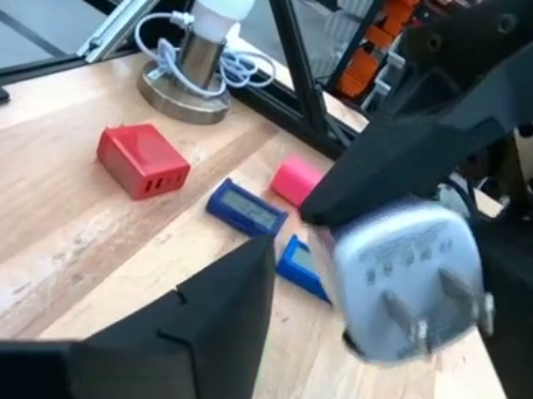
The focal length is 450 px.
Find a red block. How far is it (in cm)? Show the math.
Location: (138, 157)
Opposite edges: (114, 129), (169, 191)
Apparent span = sqrt((169 - 114)^2 + (191 - 129)^2) = 83 px
True span ≈ 6.2 cm
Depth = focal length * true span / apparent span = 450 * 6.2 / 83 = 33.6 cm
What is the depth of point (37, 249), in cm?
26.2
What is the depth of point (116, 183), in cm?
33.4
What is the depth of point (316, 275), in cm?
34.2
